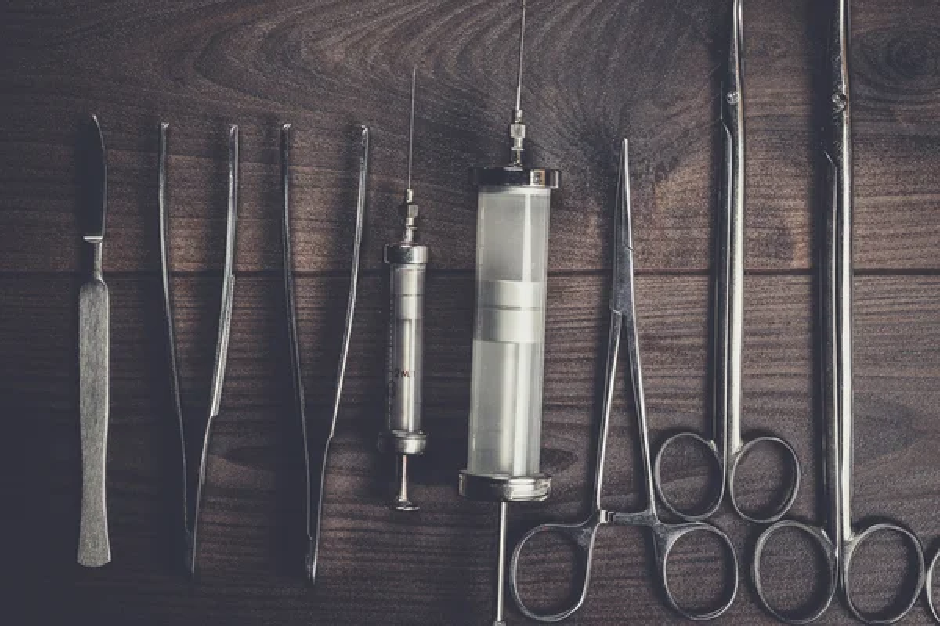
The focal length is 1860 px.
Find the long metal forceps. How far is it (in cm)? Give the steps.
Pixel: (296, 352)
Edges: (290, 127), (312, 581)
Size in pixels = sqrt((312 - 290)^2 + (581 - 127)^2) = 455 px
Physical size ≈ 15.4 cm
Distance = focal length * physical size / size in pixels = 1860 * 15.4 / 455 = 63.0 cm
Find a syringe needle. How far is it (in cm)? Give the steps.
Pixel: (411, 132)
Edges: (408, 201), (415, 66)
Size in pixels = sqrt((415 - 408)^2 + (201 - 66)^2) = 135 px
Physical size ≈ 4.6 cm
Distance = focal length * physical size / size in pixels = 1860 * 4.6 / 135 = 63.4 cm
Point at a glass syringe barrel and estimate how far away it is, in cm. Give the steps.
Pixel: (508, 338)
Edges: (502, 498), (514, 172)
Size in pixels = sqrt((514 - 502)^2 + (498 - 172)^2) = 326 px
Physical size ≈ 10.6 cm
Distance = focal length * physical size / size in pixels = 1860 * 10.6 / 326 = 60.5 cm
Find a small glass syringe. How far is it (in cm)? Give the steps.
Pixel: (404, 335)
Edges: (401, 507), (414, 69)
Size in pixels = sqrt((414 - 401)^2 + (507 - 69)^2) = 438 px
Physical size ≈ 14.5 cm
Distance = focal length * physical size / size in pixels = 1860 * 14.5 / 438 = 61.6 cm
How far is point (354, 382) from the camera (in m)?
0.635
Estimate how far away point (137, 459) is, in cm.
63.8
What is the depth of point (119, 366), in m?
0.638
